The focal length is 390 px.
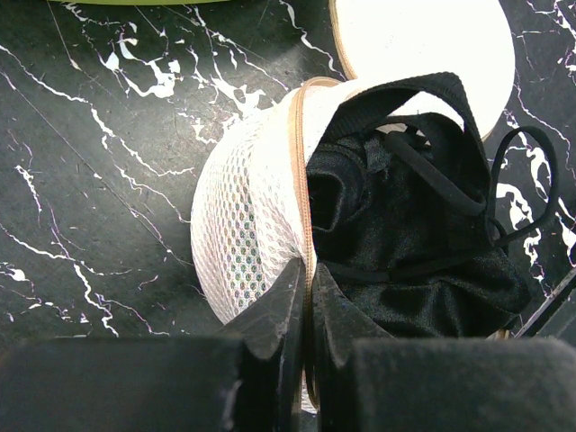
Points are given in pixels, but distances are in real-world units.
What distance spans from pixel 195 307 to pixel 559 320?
0.991 ft

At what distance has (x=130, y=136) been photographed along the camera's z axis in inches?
9.16

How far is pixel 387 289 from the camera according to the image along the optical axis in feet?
0.64

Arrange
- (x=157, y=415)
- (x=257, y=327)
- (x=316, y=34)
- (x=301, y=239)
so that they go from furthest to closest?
1. (x=316, y=34)
2. (x=301, y=239)
3. (x=257, y=327)
4. (x=157, y=415)

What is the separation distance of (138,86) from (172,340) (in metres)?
0.23

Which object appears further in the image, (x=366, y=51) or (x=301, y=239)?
(x=366, y=51)

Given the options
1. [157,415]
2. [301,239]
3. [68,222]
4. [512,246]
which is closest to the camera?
[157,415]

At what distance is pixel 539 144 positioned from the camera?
0.996ft

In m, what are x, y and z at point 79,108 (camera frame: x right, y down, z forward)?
(-0.117, -0.061, 0.226)

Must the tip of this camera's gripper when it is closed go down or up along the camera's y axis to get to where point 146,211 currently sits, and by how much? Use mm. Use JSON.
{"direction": "up", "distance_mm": 23}

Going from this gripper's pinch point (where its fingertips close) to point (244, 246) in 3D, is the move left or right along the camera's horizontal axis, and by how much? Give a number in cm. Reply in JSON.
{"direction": "left", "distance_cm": 2.5}

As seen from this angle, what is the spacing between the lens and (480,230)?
178mm

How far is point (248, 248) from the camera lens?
15.0 cm

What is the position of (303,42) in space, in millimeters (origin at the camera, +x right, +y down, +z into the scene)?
(11, -113, 255)

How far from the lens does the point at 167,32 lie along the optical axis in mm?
235

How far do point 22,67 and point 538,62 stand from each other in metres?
0.36

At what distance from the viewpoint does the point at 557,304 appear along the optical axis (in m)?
0.32

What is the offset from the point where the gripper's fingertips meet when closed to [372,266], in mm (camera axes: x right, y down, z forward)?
(36, 6, 50)

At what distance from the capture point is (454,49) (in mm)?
265

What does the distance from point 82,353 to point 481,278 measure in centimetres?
18.4

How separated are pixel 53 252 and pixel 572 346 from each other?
0.41 metres

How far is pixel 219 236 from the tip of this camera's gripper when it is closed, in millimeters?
41

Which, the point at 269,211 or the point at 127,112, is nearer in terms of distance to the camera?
the point at 269,211

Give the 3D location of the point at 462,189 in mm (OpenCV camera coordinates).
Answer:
(81, -12, 175)

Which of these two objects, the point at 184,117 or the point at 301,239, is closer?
the point at 301,239

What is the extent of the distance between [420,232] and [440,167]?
3.4 cm

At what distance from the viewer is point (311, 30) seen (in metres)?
0.26
